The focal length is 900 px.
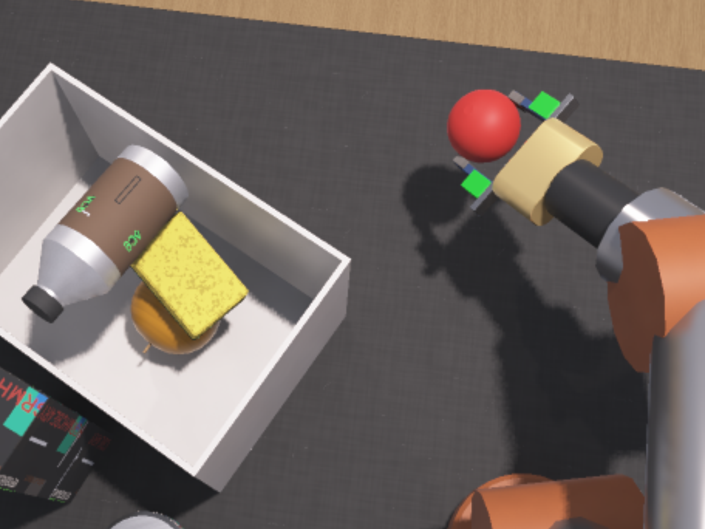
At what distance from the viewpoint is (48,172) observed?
2.724 feet

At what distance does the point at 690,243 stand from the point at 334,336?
37.0 cm

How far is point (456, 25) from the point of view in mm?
1902

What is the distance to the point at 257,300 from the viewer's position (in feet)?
2.81

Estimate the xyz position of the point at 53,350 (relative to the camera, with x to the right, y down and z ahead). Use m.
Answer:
(-0.281, 0.080, 0.837)

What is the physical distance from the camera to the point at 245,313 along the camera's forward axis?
33.61 inches

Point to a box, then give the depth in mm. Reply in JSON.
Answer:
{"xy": [8, 430], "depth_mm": 614}

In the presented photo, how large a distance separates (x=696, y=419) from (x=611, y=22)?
156.8 cm

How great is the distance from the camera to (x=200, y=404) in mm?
825

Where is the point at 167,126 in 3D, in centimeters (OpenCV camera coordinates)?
(-18.8, -14.0, 91.5)

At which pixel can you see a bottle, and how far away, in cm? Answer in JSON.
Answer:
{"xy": [105, 231], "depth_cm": 68.2}

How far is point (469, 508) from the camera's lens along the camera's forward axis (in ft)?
2.54

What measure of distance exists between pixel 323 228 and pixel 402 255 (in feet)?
0.27

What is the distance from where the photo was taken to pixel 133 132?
29.50 inches

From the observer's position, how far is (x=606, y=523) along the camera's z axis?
0.62 meters
